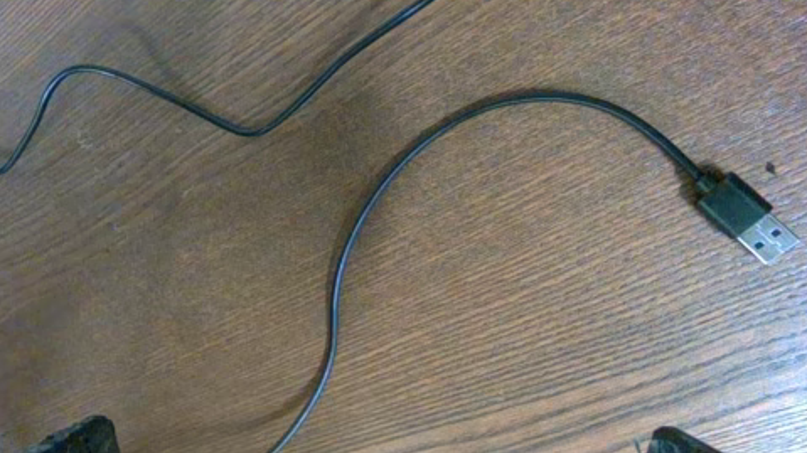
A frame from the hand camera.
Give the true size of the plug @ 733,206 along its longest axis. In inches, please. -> 1.3
